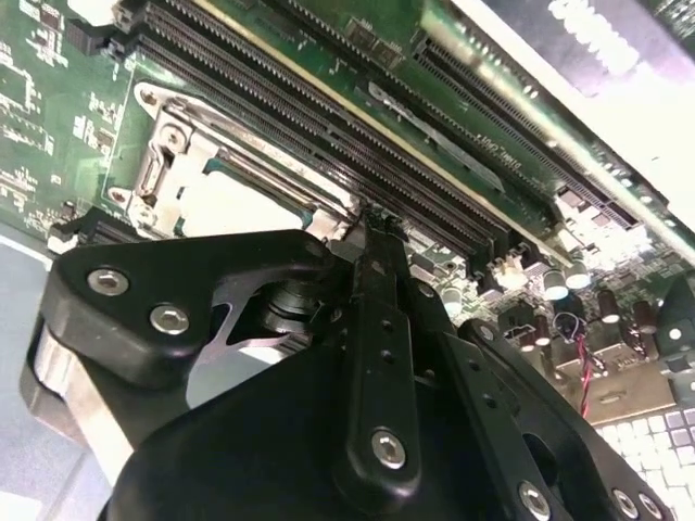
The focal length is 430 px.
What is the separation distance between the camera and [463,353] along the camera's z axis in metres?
0.09

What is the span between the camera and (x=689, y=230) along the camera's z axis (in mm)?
62

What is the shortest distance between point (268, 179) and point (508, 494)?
0.12m

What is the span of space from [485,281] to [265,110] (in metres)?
0.10

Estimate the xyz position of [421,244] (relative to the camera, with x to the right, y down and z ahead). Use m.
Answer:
(0.030, -0.005, 0.169)

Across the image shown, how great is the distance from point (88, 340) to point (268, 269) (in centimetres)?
4.0

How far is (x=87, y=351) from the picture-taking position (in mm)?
68

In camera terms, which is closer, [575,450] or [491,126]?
[575,450]

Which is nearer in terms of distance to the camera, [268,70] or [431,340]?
[431,340]

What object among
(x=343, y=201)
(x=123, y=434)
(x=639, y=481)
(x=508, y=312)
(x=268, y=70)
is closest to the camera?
(x=123, y=434)

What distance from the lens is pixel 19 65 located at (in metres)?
0.14

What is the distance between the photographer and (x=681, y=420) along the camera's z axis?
154 mm

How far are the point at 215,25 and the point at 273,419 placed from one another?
0.10 m

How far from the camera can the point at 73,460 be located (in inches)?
7.03

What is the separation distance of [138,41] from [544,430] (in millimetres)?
146

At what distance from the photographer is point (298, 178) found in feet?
0.50

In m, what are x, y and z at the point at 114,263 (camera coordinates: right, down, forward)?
(-0.040, 0.001, 0.075)

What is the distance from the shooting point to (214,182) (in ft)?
0.50

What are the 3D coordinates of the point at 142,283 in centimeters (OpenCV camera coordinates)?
(-3.5, 0.4, 7.4)

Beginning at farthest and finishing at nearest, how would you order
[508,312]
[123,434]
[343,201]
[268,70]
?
1. [508,312]
2. [343,201]
3. [268,70]
4. [123,434]

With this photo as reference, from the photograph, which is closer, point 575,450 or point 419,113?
point 575,450

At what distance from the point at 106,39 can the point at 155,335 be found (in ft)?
0.30

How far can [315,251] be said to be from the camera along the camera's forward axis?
0.12 metres
